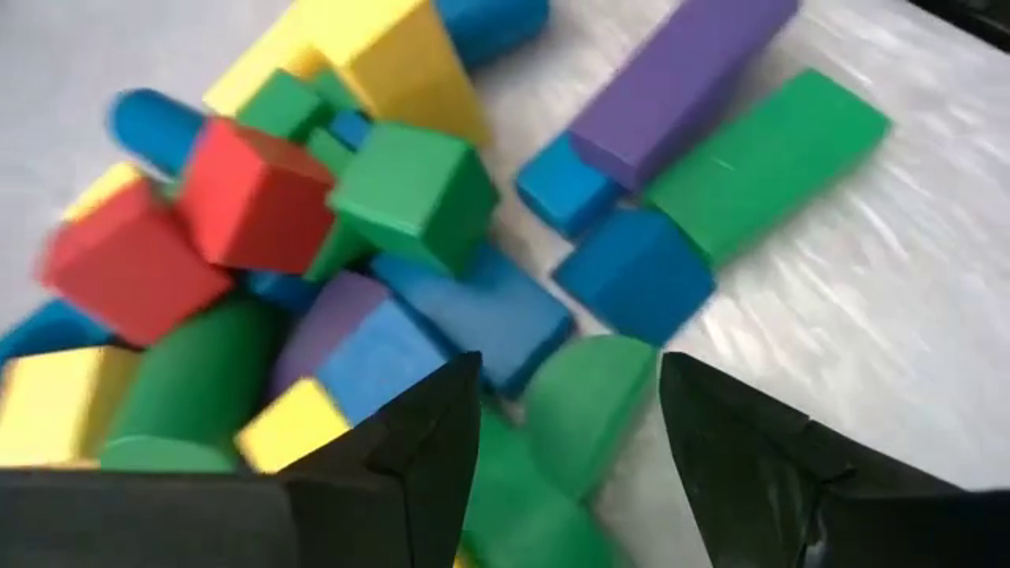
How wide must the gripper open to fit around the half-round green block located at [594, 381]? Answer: ~2.5 cm
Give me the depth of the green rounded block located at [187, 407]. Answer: ~12.8 cm
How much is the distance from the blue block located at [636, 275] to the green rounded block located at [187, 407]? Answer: ~12.1 cm
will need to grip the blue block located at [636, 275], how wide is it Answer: ~3.5 cm
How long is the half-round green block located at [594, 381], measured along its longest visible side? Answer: ~3.7 cm
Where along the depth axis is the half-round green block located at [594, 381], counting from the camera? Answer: ~12.2 cm
